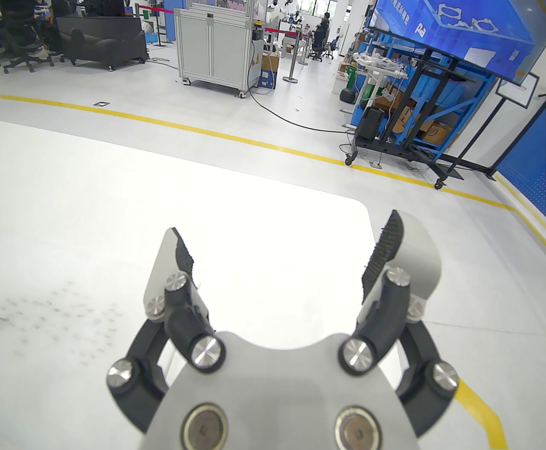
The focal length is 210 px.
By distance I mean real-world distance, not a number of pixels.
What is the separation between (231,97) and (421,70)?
2195 millimetres

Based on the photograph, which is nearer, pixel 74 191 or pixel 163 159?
pixel 74 191

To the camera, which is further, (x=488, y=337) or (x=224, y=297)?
(x=488, y=337)

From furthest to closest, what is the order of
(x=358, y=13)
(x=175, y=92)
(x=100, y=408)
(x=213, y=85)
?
(x=358, y=13)
(x=213, y=85)
(x=175, y=92)
(x=100, y=408)

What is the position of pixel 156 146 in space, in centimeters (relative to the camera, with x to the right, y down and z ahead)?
(-102.0, -56.6, 164.5)

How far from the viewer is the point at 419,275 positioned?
0.272 feet

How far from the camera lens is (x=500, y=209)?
1.846 m

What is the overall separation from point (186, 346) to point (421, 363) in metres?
0.078

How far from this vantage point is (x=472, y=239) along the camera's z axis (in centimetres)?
147.2

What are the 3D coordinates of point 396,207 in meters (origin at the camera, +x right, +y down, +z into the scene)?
(0.923, -0.058, 1.602)

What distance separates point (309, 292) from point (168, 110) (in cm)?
255.3

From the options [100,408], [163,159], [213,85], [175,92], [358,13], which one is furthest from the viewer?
[358,13]

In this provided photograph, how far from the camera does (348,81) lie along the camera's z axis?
3.865 meters

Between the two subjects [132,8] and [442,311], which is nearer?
[442,311]

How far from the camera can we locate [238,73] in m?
2.676

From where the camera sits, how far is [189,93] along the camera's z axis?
2.588 meters

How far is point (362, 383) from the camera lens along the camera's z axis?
5.0 cm

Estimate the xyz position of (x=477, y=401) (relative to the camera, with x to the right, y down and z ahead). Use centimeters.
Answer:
(83.1, 79.4, 75.6)

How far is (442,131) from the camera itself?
2.147 meters

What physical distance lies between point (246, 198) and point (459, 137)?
2.772 metres

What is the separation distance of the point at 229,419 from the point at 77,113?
2.796m

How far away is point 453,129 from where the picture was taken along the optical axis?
2.075 m

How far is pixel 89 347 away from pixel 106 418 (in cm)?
7.1
